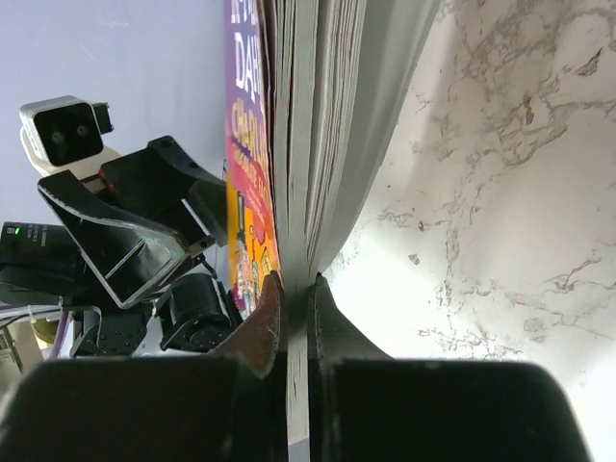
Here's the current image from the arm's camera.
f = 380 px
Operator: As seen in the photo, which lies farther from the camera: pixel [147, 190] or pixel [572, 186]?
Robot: pixel [147, 190]
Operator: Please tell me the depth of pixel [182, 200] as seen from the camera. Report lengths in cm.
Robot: 27.8 cm
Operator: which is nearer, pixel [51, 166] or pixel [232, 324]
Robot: pixel [51, 166]
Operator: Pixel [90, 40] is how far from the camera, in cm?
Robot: 49.8 cm
